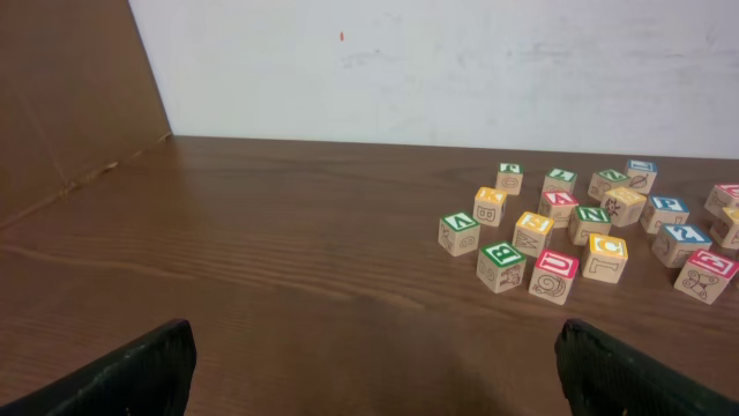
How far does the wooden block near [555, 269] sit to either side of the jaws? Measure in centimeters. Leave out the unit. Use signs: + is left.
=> -15.3
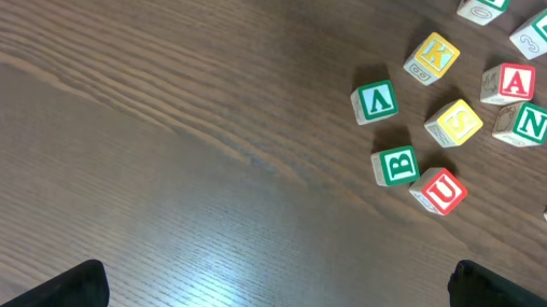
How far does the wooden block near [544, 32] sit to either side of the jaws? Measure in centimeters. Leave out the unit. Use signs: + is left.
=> -23.6
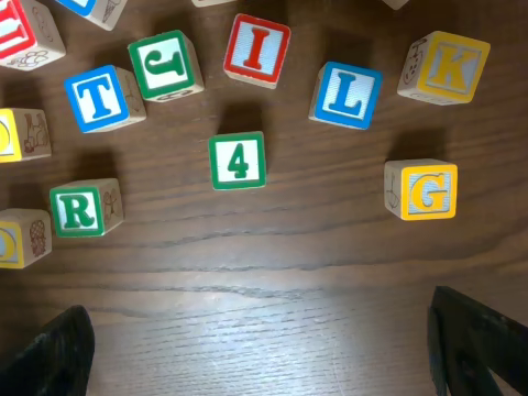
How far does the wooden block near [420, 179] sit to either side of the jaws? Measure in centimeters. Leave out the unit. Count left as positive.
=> -9.2
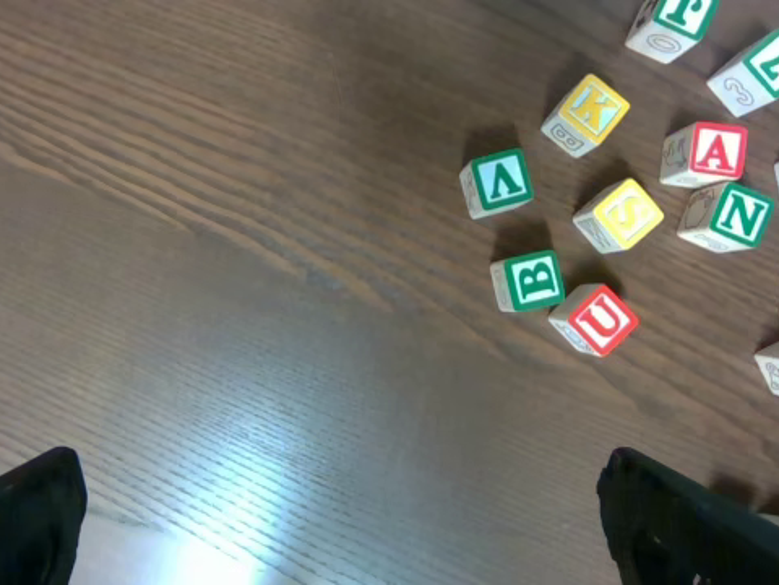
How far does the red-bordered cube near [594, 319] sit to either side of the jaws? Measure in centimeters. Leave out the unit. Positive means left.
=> -14.5
